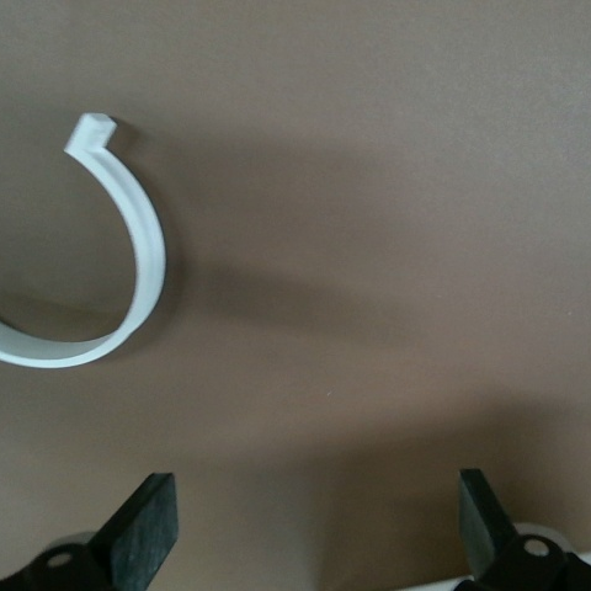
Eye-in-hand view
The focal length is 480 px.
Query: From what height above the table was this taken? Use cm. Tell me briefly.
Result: It's 30.0 cm up.
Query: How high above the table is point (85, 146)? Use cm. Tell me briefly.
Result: It's 1.9 cm up.
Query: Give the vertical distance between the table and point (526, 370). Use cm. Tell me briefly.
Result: Its height is 0.0 cm.
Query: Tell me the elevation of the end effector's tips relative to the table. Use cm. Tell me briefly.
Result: The tips are 16.8 cm up.
